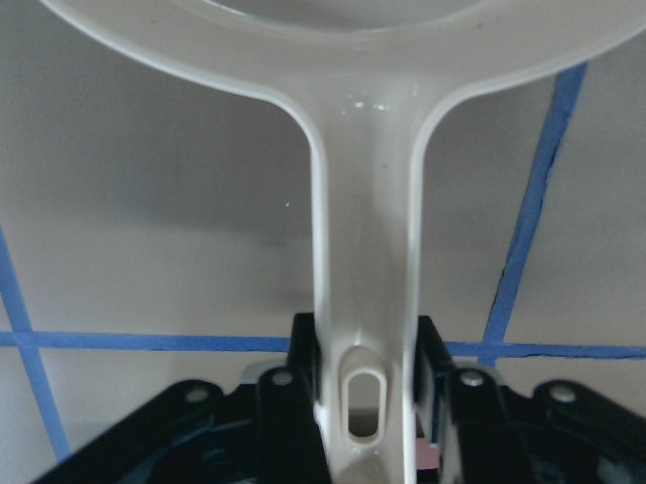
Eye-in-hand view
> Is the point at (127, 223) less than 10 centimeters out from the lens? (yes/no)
no
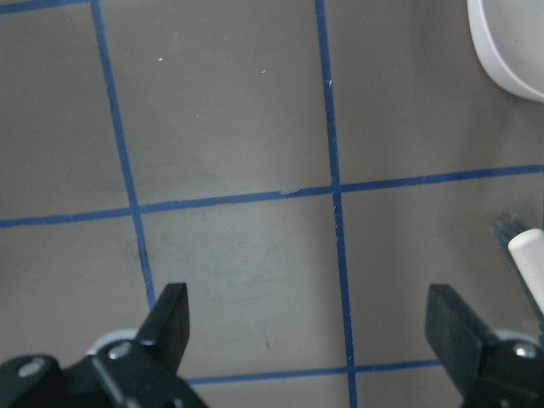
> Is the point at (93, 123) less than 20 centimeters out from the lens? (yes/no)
no
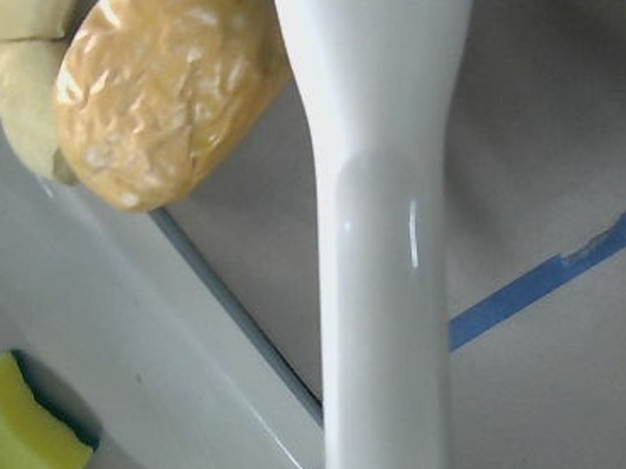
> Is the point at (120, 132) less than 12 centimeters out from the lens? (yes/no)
no
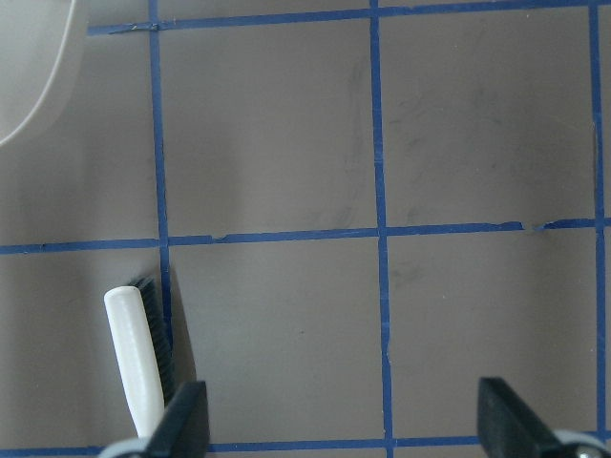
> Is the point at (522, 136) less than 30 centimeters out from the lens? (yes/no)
no
